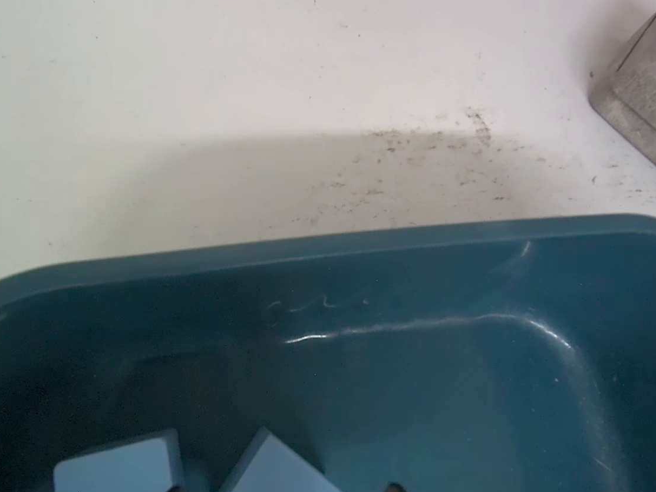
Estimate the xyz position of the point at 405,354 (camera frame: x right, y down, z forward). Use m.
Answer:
(0.030, 0.041, 0.161)

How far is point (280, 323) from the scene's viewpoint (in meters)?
0.143

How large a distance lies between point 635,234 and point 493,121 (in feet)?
0.345

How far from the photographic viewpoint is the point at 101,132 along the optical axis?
6.35 inches

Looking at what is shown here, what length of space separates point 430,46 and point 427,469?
189 mm

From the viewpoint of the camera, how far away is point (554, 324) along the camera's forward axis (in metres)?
0.176

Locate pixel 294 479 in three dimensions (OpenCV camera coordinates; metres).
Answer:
(-0.010, 0.065, 0.112)

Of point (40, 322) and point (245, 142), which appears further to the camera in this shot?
point (245, 142)

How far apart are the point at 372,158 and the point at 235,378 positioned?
0.364 ft

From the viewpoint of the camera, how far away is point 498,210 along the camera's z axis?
199 mm

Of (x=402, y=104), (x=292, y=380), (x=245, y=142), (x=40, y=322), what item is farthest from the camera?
(x=402, y=104)

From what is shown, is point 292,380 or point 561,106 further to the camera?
point 561,106

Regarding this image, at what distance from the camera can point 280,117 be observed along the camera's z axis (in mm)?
185

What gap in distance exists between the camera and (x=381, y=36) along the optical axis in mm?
215

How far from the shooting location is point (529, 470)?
160 millimetres

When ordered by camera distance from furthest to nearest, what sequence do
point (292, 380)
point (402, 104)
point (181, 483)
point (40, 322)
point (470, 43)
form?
point (470, 43), point (402, 104), point (292, 380), point (181, 483), point (40, 322)

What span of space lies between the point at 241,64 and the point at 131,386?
14.1 cm

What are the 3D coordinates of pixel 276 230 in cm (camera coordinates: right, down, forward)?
(-2.2, -0.6, 16.7)

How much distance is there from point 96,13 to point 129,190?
0.083 meters

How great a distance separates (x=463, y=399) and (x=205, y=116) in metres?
0.156

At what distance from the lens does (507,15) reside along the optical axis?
0.241 metres

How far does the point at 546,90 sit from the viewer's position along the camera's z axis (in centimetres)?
23.1

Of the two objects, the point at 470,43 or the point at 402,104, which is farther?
the point at 470,43
